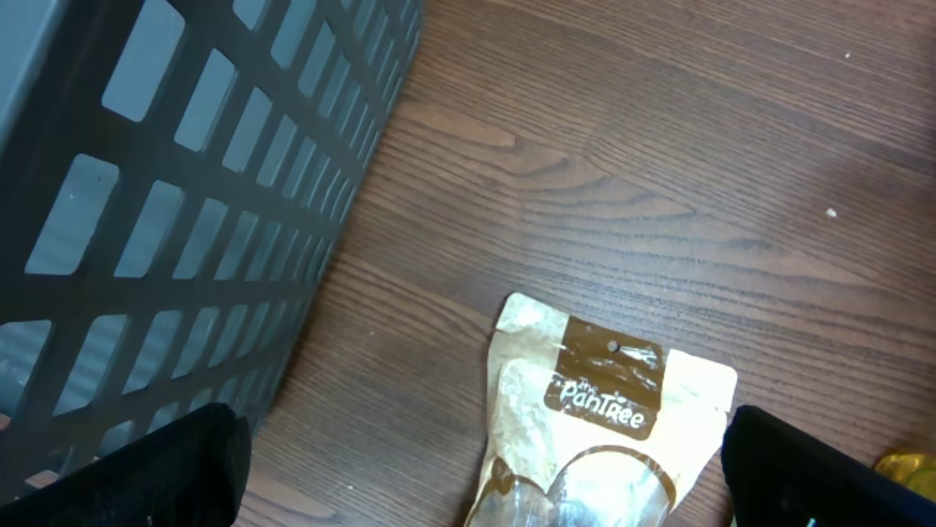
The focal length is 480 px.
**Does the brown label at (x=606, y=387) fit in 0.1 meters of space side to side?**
Yes

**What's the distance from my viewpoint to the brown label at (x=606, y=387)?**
About 0.302 meters

